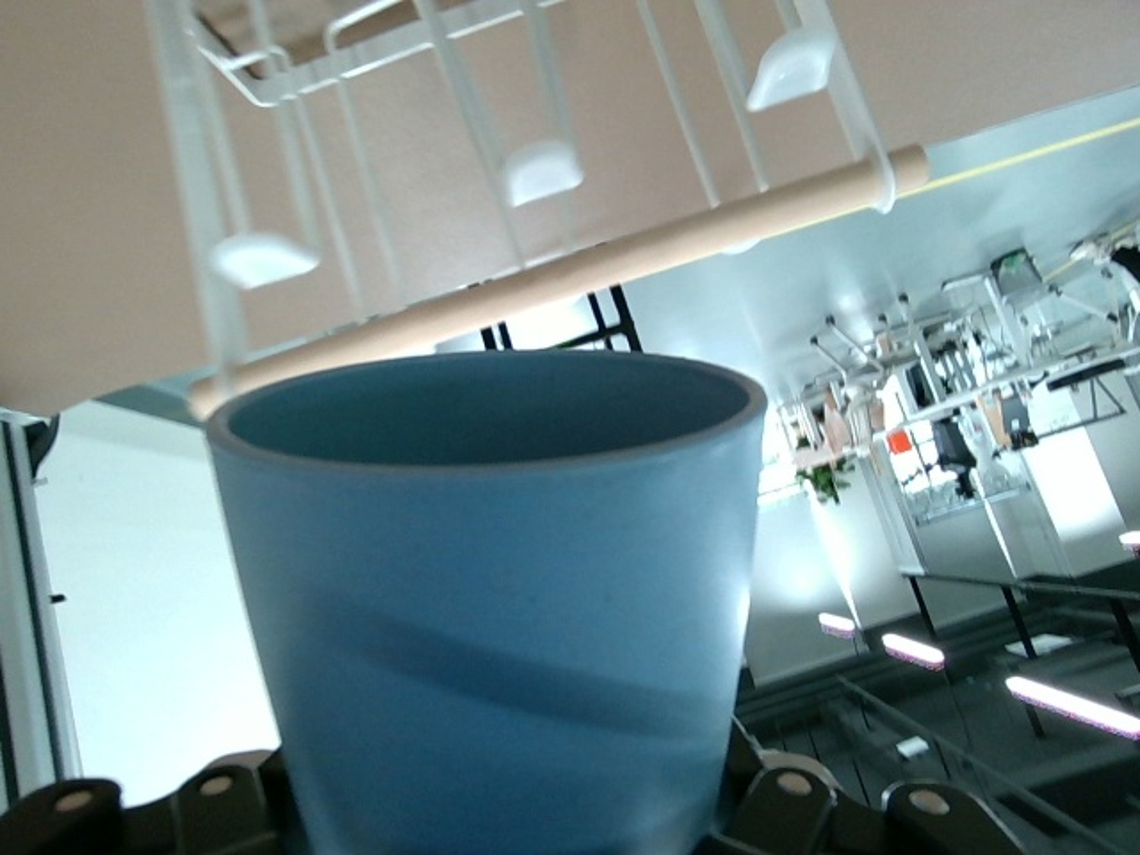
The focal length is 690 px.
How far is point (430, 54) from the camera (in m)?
0.331
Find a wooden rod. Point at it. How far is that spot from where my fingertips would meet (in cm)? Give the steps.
Where the fingertips would meet: pixel (532, 696), depth ≈ 16.4 cm
Wooden rod: pixel (832, 195), depth ≈ 21.6 cm
Ahead = object depth − fingertip depth = 21.6 − 16.4 = 5.2 cm
Right of the fingertips ≈ 9.1 cm
Down from the fingertips ≈ -13.8 cm
Total distance = √(ahead² + right² + down²) = √(5.2² + 9.1² + (-13.8)²) = 17.3 cm
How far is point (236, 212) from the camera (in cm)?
37.3
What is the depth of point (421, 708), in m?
0.078
